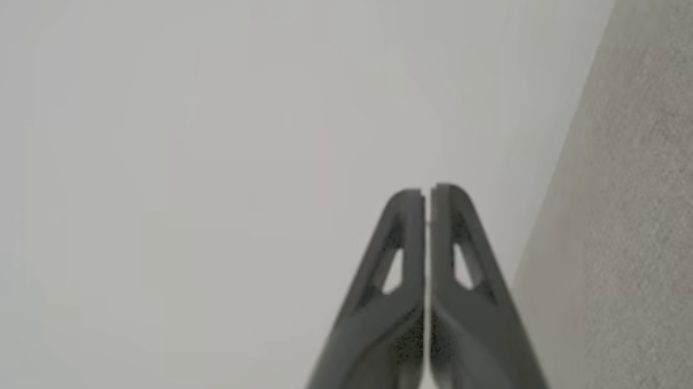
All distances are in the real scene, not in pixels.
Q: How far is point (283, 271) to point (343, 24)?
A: Going straight from point (283, 271) to point (343, 24) covers 26.1 cm.
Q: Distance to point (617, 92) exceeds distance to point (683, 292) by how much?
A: Depth-wise, point (617, 92) exceeds point (683, 292) by 9.0 cm.
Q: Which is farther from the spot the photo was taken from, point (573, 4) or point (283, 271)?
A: Of point (573, 4) and point (283, 271), the one with the larger depth is point (283, 271).
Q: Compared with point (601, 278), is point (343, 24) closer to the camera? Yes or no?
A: no
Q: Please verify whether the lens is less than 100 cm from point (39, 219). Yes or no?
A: yes
